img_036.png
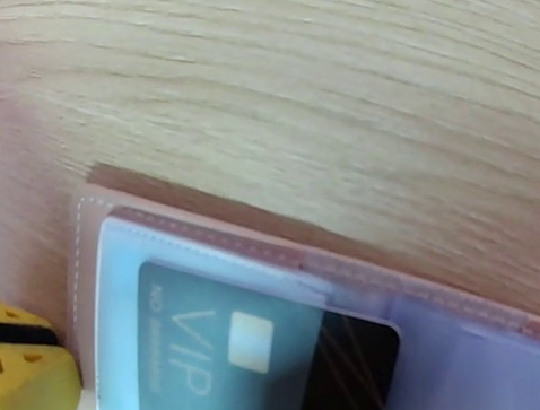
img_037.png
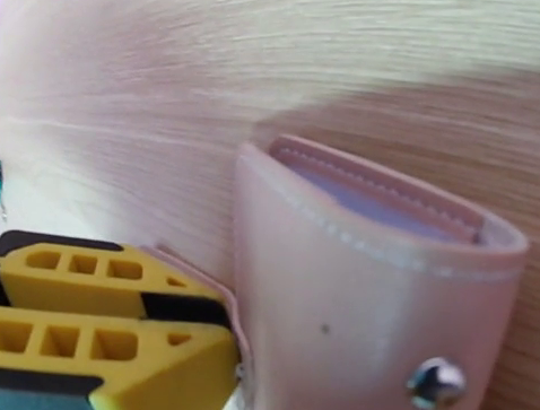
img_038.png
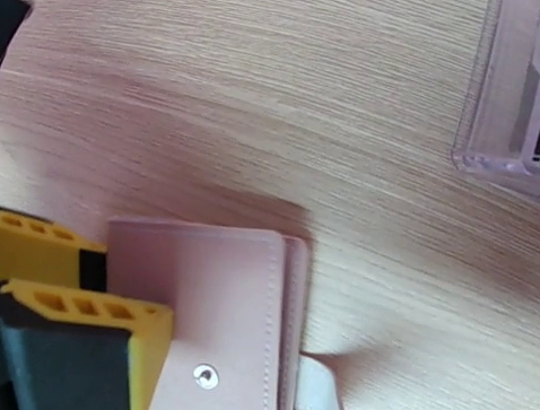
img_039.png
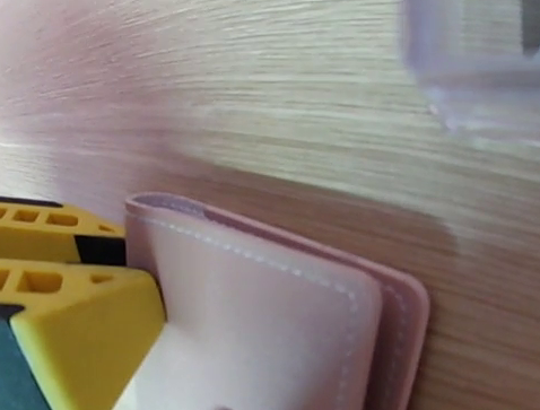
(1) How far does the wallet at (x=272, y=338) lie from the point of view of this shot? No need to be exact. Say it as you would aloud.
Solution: Eight centimetres
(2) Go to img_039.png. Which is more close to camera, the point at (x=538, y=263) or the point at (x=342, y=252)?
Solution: The point at (x=538, y=263)
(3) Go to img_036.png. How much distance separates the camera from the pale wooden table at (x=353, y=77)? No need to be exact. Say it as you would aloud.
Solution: Nine centimetres
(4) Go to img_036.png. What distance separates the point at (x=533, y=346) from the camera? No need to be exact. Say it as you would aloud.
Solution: Seven centimetres
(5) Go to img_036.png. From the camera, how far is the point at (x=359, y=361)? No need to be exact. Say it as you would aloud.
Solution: Nine centimetres
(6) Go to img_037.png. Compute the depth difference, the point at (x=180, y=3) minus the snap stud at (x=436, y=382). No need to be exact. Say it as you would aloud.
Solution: Nine centimetres
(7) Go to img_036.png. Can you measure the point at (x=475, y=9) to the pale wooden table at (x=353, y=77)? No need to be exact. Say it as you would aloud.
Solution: Three centimetres
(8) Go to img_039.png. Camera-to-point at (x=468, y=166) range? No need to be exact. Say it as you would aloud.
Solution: Seven centimetres
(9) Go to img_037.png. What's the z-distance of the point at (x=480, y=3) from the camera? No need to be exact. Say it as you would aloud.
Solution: Seven centimetres
